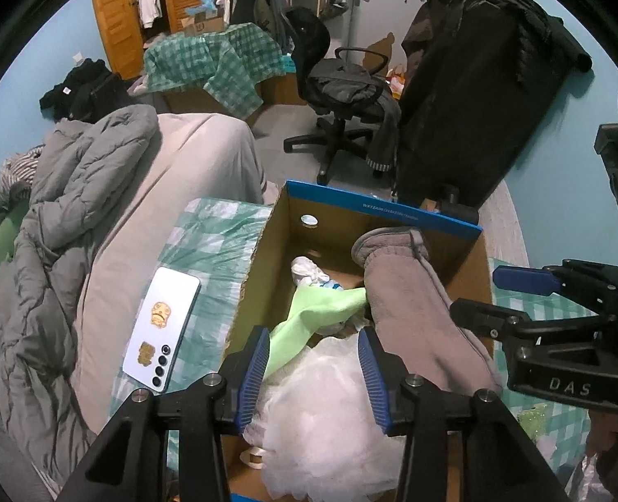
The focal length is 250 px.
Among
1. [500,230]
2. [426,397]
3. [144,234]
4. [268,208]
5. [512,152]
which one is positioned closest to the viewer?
[426,397]

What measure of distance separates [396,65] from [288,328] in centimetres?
275.2

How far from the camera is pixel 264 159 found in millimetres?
1439

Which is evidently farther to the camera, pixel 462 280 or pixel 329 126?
pixel 329 126

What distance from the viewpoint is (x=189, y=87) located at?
116.0 centimetres

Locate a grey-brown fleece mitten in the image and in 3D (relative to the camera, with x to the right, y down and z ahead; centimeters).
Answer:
(420, 315), at (9.7, 5.4, 19.7)

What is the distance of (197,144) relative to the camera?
0.823 metres

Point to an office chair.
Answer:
[312,41]

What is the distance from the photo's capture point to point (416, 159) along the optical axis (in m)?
0.985

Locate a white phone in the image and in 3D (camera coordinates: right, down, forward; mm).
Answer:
[164, 327], at (-185, 94, 272)

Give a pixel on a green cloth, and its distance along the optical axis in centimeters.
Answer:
(313,319), 21.7 centimeters

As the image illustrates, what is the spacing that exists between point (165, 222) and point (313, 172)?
92.5cm

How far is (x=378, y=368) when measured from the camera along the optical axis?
8.3 centimetres

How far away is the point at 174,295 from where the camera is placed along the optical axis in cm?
29.4

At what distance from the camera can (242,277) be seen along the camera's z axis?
0.316 metres

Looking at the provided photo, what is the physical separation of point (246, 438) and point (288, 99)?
6.865 feet

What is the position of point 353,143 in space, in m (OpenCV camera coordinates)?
(0.254, -0.626, 1.352)

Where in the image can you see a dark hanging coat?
[469, 89]

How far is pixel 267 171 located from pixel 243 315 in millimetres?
1309

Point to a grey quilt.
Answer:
(59, 220)

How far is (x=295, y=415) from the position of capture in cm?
14.1

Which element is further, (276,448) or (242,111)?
(242,111)

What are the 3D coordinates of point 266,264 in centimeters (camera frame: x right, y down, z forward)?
(-4.2, 1.3, 24.3)
